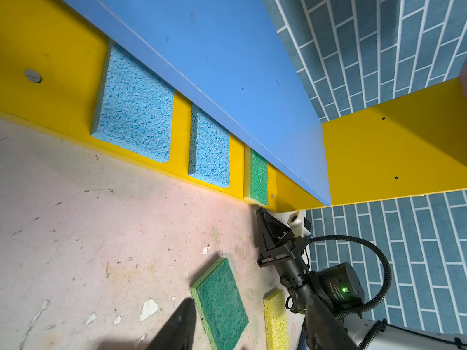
[request] Suppose a person claims the light blue sponge @ (132, 120) is closer to the lens than the green-and-yellow sponge @ (255, 183). Is that person wrong or right?
[reply] right
[request] Sweeping your eyes across this photo in one direction, from which side, left or right, should you start so that the light blue sponge @ (132, 120) is seen before the green-and-yellow sponge @ (255, 183)?
[reply] left
[request] If this picture were rotated 90 degrees counterclockwise, which of the light blue sponge @ (132, 120) or the green-topped sponge @ (214, 290) would be further left?
[reply] the light blue sponge
[request] To blur out the light blue sponge @ (132, 120) for privacy, which half of the image can stay sharp, left or right?
[reply] right
[request] Reading the image from its top edge downward, does the light blue sponge @ (132, 120) come before the green-topped sponge @ (214, 290)?
[reply] yes
[request] If the light blue sponge @ (132, 120) and the green-and-yellow sponge @ (255, 183) swapped places, would the light blue sponge @ (132, 120) end up farther from the camera than it is now?
[reply] yes
